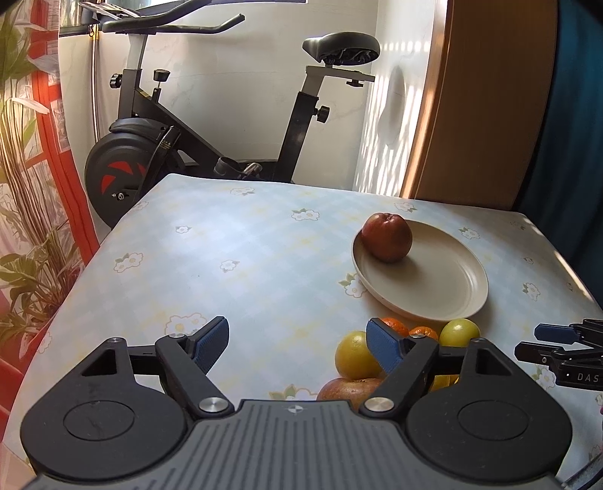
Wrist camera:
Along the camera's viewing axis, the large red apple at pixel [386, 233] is 13.4 inches out.
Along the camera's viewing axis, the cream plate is 13.4 inches out.
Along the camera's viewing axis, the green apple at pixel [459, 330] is 9.3 inches out.
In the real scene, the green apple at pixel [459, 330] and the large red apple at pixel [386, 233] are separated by 6.0 inches, point to point.
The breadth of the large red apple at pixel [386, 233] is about 2.7 inches.
